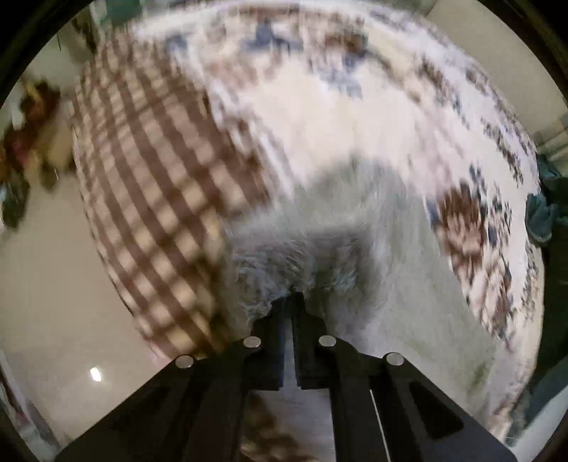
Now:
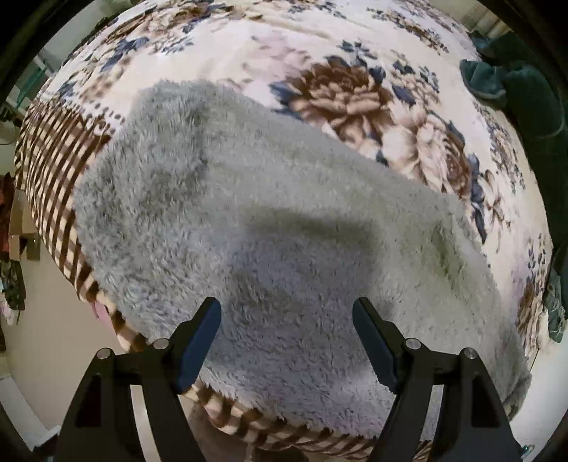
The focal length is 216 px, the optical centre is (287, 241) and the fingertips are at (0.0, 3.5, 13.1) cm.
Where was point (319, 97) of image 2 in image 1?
[451, 228]
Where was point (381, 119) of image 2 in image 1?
[477, 263]
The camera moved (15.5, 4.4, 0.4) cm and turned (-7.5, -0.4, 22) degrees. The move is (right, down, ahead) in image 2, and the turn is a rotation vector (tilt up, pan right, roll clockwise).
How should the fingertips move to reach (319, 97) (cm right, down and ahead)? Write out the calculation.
Match in image 1: (451, 228)
Lens distortion: too large to triangulate
Depth by eye ≈ 21.0 cm
Right of the camera ≈ 3.8 cm
Down from the camera ≈ -16.9 cm
From the fingertips = (right, down, depth) − fingertips = (3.8, -16.9, 21.0) − (0.0, 3.5, 13.1) = (3.8, -20.4, 7.9) cm
Between the fingers? no
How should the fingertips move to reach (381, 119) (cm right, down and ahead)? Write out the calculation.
Match in image 1: (477, 263)
Lens distortion: too large to triangulate
Depth by eye ≈ 21.8 cm
Right of the camera ≈ 11.7 cm
Down from the camera ≈ -15.0 cm
From the fingertips = (right, down, depth) − fingertips = (11.7, -15.0, 21.8) − (0.0, 3.5, 13.1) = (11.7, -18.5, 8.7) cm
Between the fingers? no
